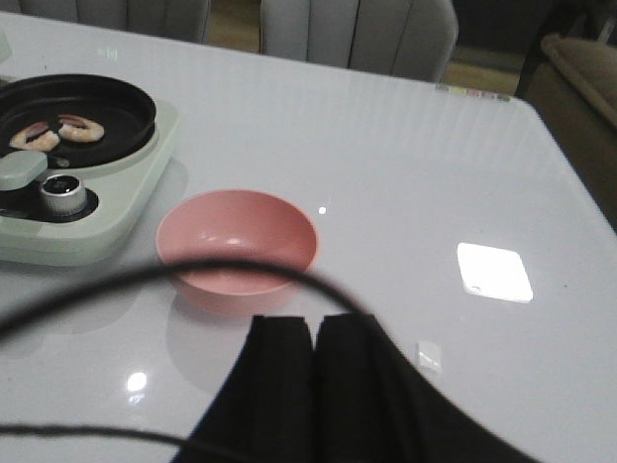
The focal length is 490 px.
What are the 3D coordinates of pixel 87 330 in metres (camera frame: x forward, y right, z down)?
(0.384, -0.172, 0.077)

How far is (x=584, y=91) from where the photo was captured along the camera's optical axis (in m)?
1.38

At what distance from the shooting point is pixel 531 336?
443 mm

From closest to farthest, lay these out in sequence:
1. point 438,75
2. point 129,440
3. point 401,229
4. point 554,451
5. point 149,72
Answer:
point 129,440 → point 554,451 → point 401,229 → point 149,72 → point 438,75

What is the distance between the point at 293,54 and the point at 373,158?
705 mm

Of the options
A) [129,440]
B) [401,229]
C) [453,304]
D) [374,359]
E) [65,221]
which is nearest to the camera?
[374,359]

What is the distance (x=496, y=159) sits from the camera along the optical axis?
70.2 centimetres

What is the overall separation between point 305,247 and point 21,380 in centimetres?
23.3

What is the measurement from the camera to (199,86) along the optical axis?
75.7 centimetres

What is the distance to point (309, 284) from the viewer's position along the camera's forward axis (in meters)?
0.45

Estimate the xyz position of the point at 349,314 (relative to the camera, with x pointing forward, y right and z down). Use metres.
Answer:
(0.110, 0.009, 0.019)

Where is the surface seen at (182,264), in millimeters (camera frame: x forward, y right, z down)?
(417, -108, 28)

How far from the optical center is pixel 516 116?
2.748ft

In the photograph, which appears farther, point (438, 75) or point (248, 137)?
point (438, 75)

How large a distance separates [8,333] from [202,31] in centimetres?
100.2

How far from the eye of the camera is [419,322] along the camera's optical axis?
1.433ft

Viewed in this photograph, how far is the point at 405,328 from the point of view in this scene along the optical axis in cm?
43.0

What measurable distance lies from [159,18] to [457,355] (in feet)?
3.90

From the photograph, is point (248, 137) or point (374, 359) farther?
point (248, 137)

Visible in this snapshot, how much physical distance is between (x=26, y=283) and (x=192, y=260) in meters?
0.14

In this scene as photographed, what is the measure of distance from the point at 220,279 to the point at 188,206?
0.07 meters

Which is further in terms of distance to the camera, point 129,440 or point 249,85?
point 249,85

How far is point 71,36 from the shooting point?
84.5 cm
